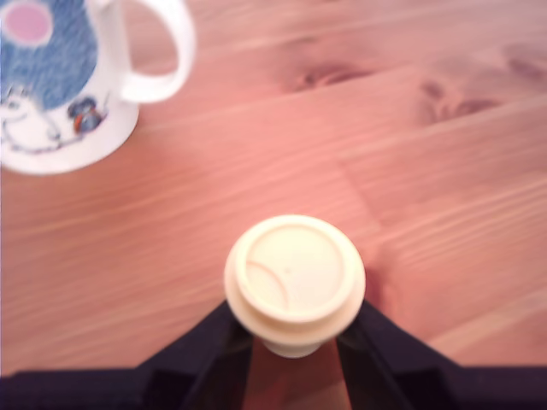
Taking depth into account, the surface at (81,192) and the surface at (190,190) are 46 mm apart.
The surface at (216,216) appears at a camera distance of 162 mm.
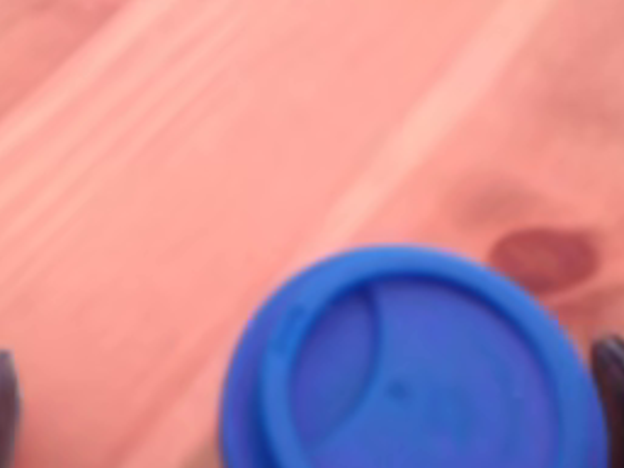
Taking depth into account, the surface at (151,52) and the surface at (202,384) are 54 mm apart.
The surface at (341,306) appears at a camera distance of 109 mm.
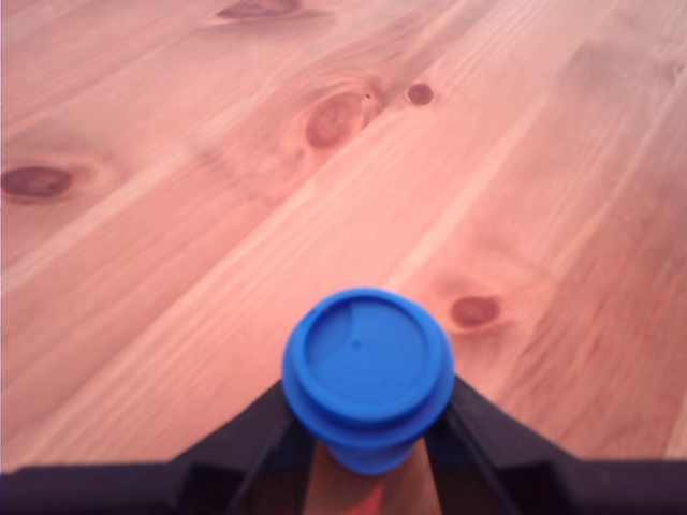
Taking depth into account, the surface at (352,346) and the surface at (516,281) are 88 mm apart.
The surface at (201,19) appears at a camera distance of 220 mm.
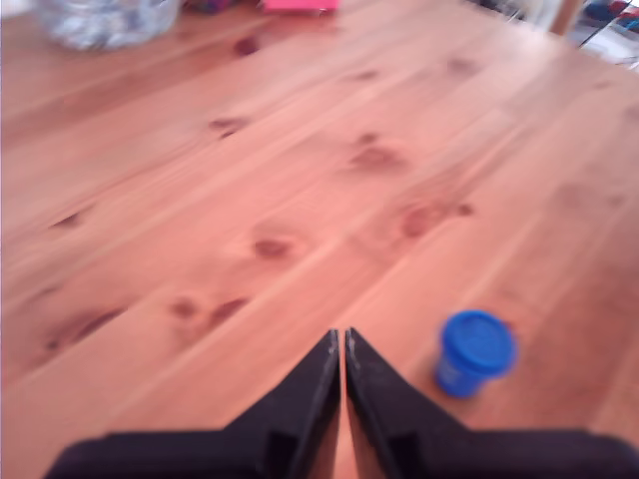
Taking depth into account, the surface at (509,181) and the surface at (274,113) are 212 mm apart.
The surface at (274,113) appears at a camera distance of 410 mm.
